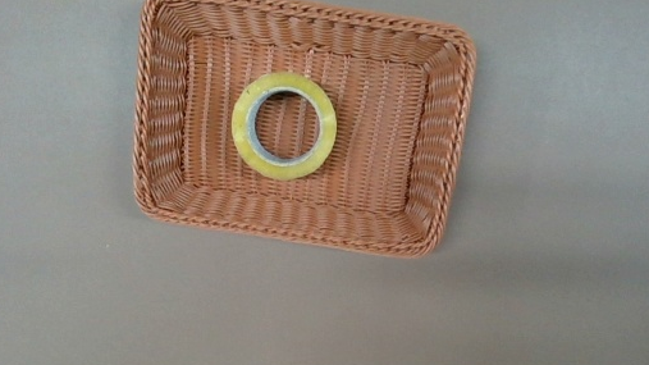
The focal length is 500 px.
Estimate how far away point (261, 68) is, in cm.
56.4
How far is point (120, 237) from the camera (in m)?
0.621
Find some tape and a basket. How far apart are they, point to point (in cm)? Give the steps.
Tape: pixel (286, 127), depth: about 58.1 cm
Basket: pixel (298, 7), depth: about 49.6 cm
Gap in the image plane: about 10.3 cm
Depth gap = 58.1 - 49.6 = 8.5 cm
Distance = sqrt(gap in the image plane^2 + depth gap^2) = sqrt(10.3^2 + 8.5^2) = 13.4 cm
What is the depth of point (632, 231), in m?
0.601
